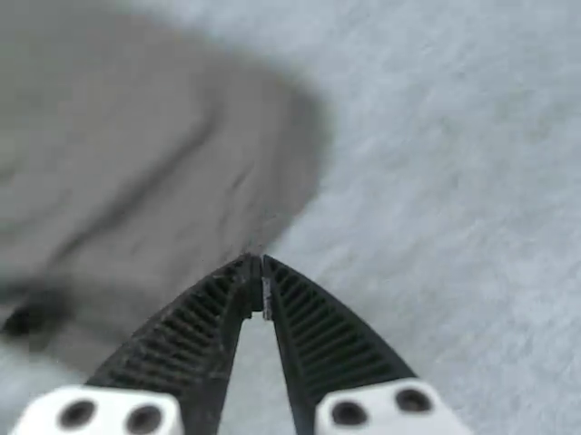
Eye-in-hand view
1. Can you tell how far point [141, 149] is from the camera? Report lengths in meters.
0.198 m
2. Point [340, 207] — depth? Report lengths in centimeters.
22.0 cm
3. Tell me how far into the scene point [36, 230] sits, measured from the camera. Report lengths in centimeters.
20.5 cm
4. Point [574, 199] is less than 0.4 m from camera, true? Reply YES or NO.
YES
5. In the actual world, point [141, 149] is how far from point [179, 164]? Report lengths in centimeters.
1.9 cm
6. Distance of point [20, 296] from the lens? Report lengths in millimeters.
216 mm
